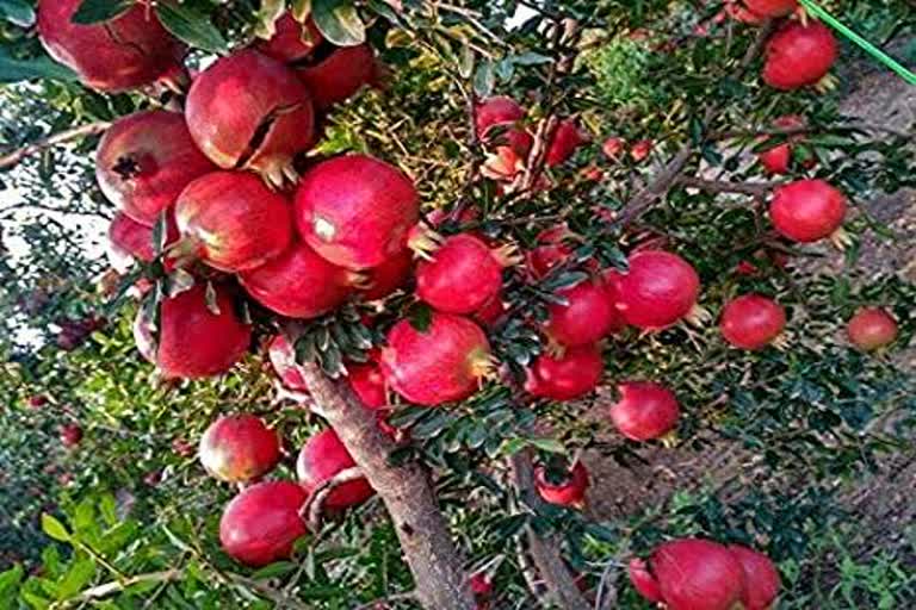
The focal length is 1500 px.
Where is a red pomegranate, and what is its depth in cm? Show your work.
Location: (251, 114)
Edges: (200, 73), (296, 153)
Span in pixels = √((296 − 200)² + (153 − 73)²) = 125 px
Physical span ≈ 8.3 cm
Distance = focal length × physical span / span in pixels = 1500 × 8.3 / 125 = 99.6 cm
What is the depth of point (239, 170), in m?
1.027
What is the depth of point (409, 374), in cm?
116.5
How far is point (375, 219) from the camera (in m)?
1.033
